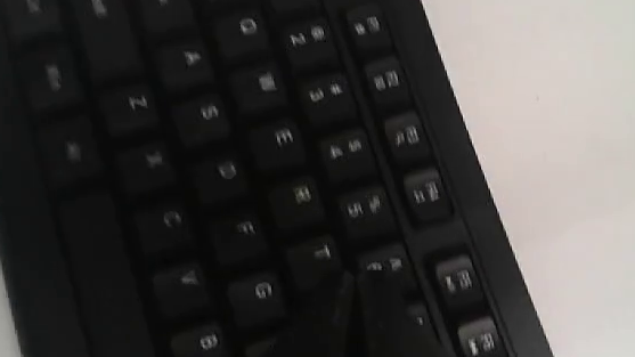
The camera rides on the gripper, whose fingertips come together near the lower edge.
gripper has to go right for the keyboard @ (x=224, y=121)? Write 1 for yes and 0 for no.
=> 0
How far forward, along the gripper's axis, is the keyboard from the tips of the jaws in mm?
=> 62 millimetres
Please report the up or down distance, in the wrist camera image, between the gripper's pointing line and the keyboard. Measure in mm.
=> 32 millimetres up
